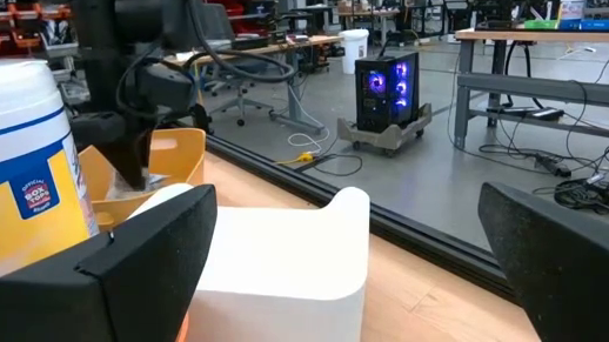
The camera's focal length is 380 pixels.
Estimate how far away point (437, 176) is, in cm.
234.8
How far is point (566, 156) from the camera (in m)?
2.447
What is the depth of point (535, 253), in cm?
8.3
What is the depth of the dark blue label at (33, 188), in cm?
16.9
